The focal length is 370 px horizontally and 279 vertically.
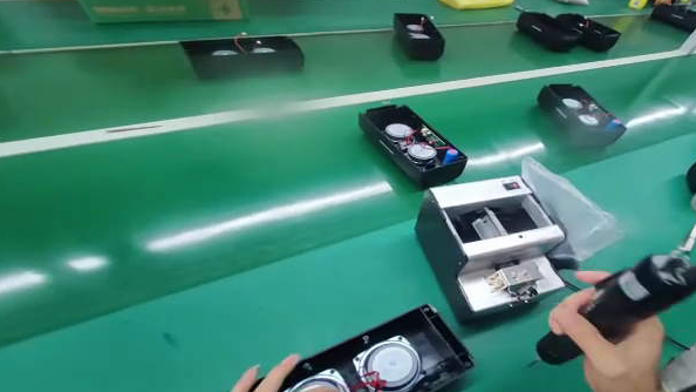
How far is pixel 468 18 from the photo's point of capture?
1.213m

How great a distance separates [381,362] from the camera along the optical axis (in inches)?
14.92

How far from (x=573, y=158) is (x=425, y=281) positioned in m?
0.540

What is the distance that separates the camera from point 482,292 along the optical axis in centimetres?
38.8

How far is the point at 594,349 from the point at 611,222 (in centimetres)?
18.7

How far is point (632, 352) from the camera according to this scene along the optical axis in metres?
0.227

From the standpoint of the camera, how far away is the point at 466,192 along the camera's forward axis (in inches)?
16.23

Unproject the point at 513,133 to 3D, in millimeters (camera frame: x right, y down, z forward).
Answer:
(370, -190, 778)

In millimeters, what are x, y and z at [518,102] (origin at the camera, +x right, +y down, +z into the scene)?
(388, -288, 787)

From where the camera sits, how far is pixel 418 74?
3.387ft

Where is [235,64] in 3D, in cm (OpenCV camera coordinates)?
(-23.5, -38.4, 90.8)

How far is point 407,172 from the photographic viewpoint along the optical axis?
1.992 ft

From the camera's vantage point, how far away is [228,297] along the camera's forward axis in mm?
498

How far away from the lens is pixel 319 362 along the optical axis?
1.301 feet
